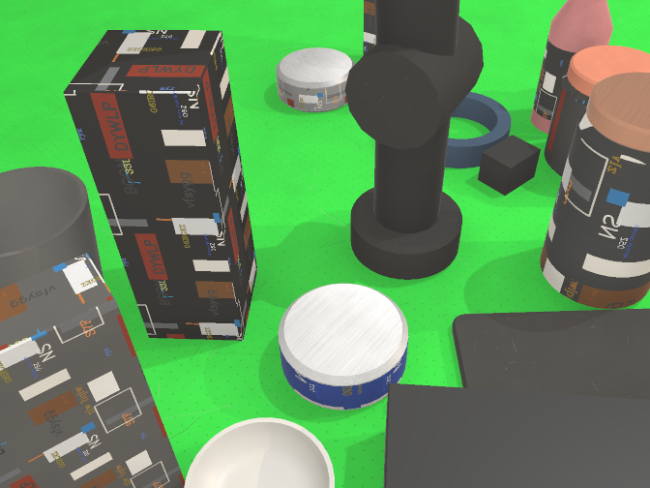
Question: Need to know the nearer one: the block at pixel (x=508, y=165) or the spot at pixel (x=37, y=472).
Answer: The spot at pixel (x=37, y=472)

Question: What distance separates the jar at pixel (x=627, y=186) from the camera, in cm?
Answer: Roughly 38.6 cm

Question: The spot at pixel (x=566, y=54) vs the spot at pixel (x=490, y=319): is the first one nearer the camera? (yes/no)
Answer: No

Question: Is the spot at pixel (x=545, y=114) nearer the camera than the spot at pixel (x=483, y=424), or is it the reverse?
Answer: The spot at pixel (x=483, y=424)

Question: distance camera the spot at pixel (x=114, y=340)
Use cm.
Answer: Roughly 27.2 cm

